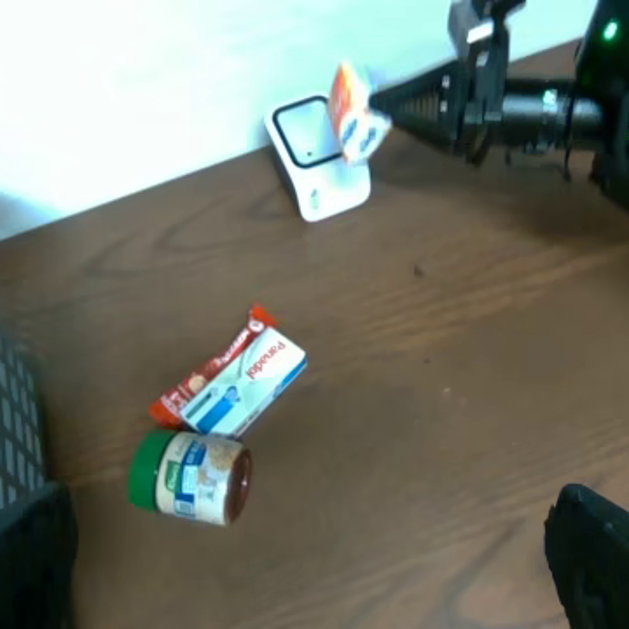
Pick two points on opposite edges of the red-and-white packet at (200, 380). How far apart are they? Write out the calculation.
Actual size ≈ 15.1 cm
Edge pixels: (159, 422), (268, 313)
Apparent size = √((268 − 159)² + (422 − 313)²) = 154 px
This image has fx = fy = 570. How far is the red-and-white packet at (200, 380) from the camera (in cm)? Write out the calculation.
Depth = focal length × actual size ÷ apparent size = 570 × 15.1 ÷ 154 = 55.9 cm
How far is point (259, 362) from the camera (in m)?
0.55
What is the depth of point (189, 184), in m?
0.72
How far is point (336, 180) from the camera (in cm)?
63.4
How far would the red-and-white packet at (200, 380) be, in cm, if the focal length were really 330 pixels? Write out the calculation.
Depth = focal length × actual size ÷ apparent size = 330 × 15.1 ÷ 154 = 32.4 cm
